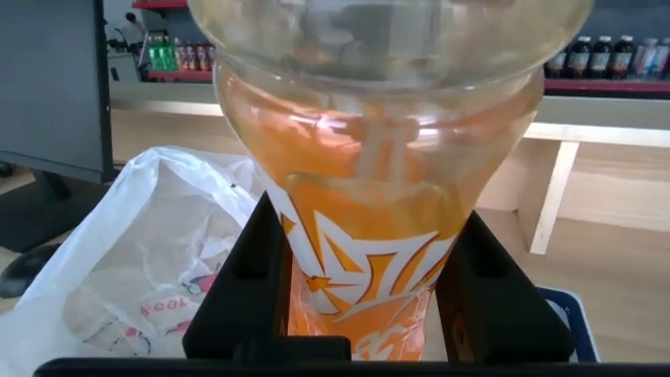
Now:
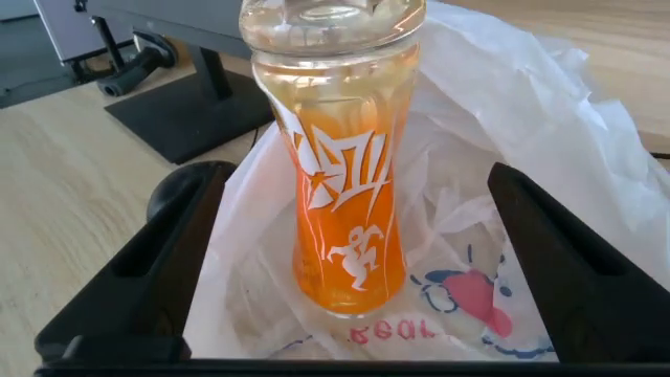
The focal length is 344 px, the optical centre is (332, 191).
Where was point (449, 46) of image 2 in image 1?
[175, 169]
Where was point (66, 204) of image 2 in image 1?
out of view
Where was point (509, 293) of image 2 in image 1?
hidden
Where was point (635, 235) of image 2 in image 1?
hidden
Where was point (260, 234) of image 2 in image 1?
[77, 274]
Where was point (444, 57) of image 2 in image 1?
[175, 173]
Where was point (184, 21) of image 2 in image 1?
[25, 156]
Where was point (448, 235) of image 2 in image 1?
[197, 260]
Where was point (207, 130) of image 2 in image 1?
[47, 224]
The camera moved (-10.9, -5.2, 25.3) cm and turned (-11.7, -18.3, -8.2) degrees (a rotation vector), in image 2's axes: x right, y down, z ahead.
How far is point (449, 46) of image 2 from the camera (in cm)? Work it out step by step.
Match in image 1: (175, 169)
Lens distortion: small
Corrected for the turn = (175, 169) rotated by (11.7, 18.3, 8.2) degrees = (300, 87)
Parallax in x = 300 - 449 = -149 px
Pixels from centre = 300 - 332 = -32 px
Depth = (focal length · move right - pixels from centre · move ahead) / parallax = (344 · (-10.9) - (-32) · 25.3) / (-149) = (-3749.6 - (-809.6)) / (-149) = -2940 / (-149) = 19.7 cm
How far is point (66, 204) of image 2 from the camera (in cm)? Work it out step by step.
Match in image 1: out of view, so can't triangulate
Estimated depth ≈ 32.7 cm
